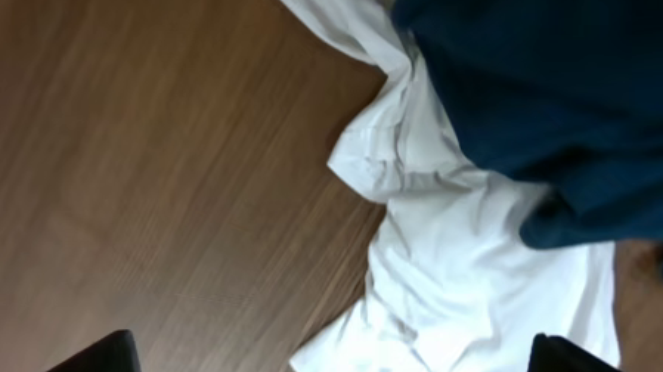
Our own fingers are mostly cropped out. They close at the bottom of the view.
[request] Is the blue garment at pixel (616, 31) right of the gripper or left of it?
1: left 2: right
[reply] 2
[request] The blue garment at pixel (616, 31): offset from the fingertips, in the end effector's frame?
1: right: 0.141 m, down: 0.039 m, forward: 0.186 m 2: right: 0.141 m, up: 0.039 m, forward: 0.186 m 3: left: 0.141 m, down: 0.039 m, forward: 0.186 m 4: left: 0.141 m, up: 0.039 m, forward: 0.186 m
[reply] 2
